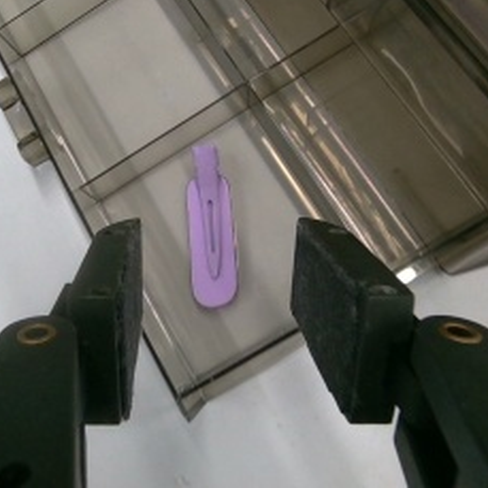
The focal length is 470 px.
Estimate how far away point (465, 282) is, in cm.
14.3
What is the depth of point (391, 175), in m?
0.152
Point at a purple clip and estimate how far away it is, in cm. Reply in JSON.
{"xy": [212, 237], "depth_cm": 15.4}
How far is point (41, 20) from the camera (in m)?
0.186
